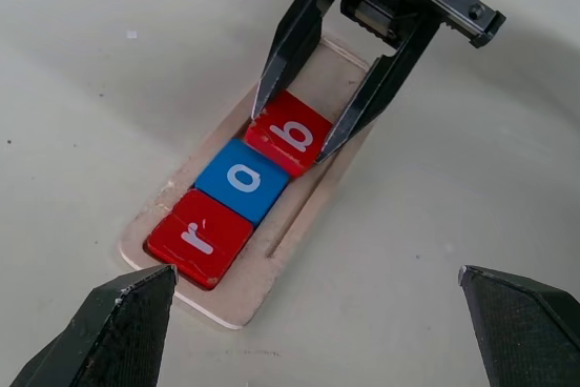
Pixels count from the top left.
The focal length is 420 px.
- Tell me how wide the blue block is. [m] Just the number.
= 0.031
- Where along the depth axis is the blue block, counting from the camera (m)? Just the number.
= 0.173
